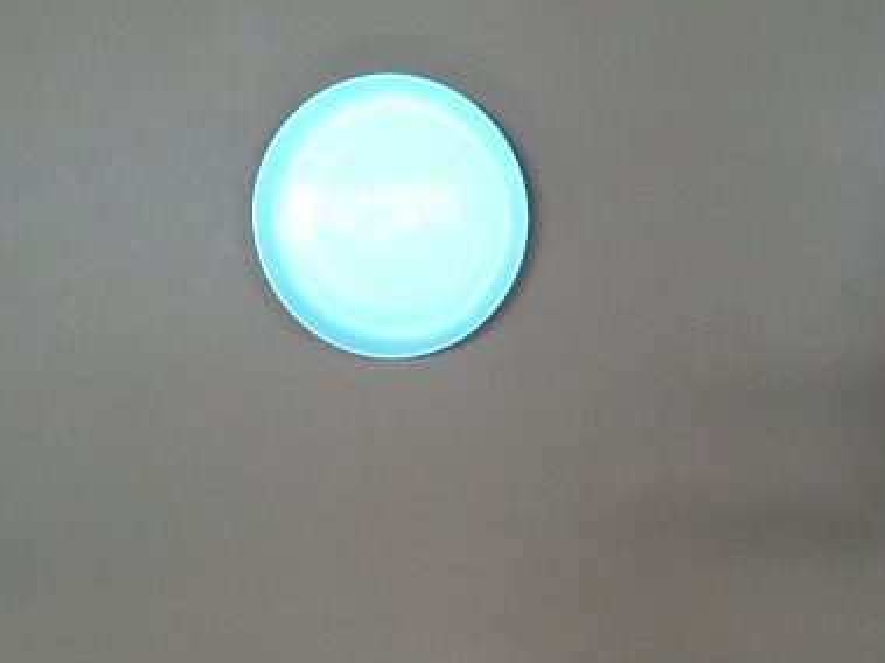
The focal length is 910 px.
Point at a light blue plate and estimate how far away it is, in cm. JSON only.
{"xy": [388, 206], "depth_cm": 61.1}
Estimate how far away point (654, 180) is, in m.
0.609
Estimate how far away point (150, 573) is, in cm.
67.7
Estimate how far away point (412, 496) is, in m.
0.657
